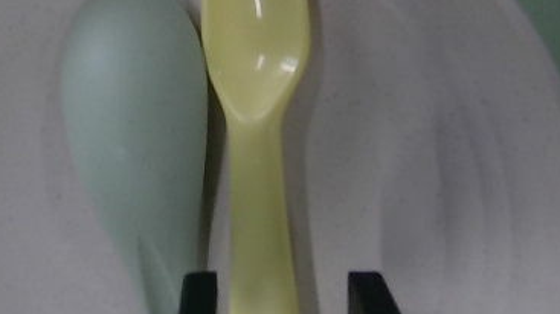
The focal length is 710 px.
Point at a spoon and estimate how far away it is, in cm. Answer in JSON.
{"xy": [131, 73], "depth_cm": 16.0}
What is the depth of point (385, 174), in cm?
16.8
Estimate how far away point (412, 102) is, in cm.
16.3
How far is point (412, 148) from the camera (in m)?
0.17
